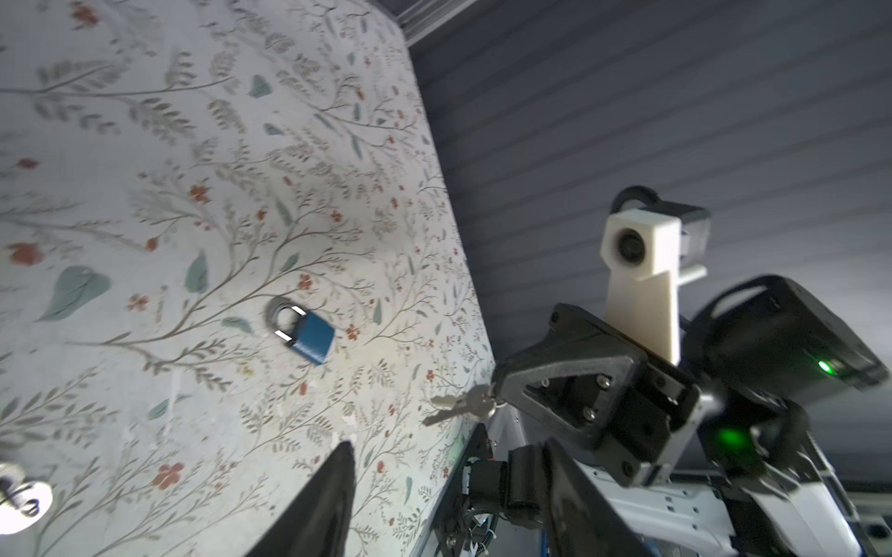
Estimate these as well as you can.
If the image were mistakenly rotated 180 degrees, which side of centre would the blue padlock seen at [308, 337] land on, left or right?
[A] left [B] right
B
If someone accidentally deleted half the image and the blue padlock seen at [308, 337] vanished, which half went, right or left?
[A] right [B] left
B
